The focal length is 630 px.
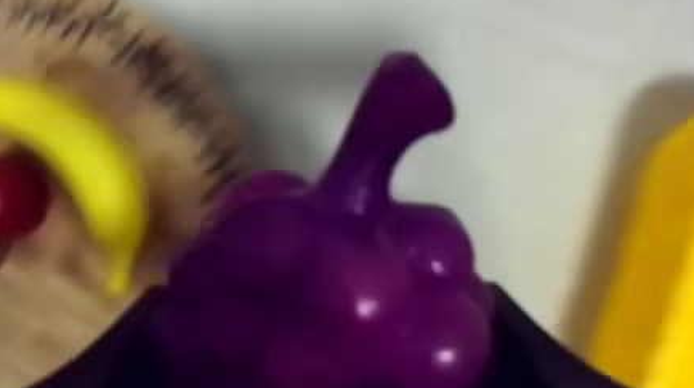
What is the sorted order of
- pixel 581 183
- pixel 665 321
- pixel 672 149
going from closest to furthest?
pixel 665 321 < pixel 672 149 < pixel 581 183

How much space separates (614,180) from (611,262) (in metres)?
0.05

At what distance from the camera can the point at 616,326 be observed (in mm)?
312

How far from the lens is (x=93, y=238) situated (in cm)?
31.3

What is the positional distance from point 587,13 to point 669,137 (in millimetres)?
89

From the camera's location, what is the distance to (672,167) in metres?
0.30

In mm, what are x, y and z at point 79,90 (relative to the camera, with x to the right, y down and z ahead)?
(-141, -53, 303)

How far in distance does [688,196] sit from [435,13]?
0.17 metres

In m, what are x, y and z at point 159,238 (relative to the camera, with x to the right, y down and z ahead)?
(-0.098, 0.023, 0.315)

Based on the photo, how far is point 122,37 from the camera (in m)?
0.31

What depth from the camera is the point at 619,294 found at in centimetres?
32.2

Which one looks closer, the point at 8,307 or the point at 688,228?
the point at 688,228

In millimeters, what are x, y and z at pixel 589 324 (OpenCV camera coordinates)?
(142, 78, 343)

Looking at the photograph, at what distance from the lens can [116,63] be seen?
307mm

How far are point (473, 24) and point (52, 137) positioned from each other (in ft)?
0.77

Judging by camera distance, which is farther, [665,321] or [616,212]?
[616,212]

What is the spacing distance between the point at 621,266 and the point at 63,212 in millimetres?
312

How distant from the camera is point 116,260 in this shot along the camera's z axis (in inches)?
11.86

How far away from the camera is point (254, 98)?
33.0 centimetres

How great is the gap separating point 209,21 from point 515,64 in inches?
6.82

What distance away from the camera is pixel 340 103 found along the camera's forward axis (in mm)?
333

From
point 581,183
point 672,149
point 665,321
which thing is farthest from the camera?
point 581,183

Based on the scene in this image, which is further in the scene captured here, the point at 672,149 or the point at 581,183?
the point at 581,183
